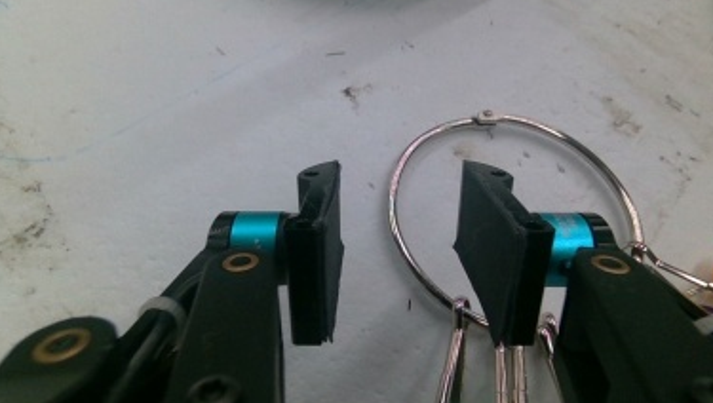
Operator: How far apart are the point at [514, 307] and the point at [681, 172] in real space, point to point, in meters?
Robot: 0.136m
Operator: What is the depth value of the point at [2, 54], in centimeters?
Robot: 16.4cm
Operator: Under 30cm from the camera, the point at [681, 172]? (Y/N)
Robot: Y
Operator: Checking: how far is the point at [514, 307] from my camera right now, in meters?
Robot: 0.078m
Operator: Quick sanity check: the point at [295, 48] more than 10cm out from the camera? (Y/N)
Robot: Y
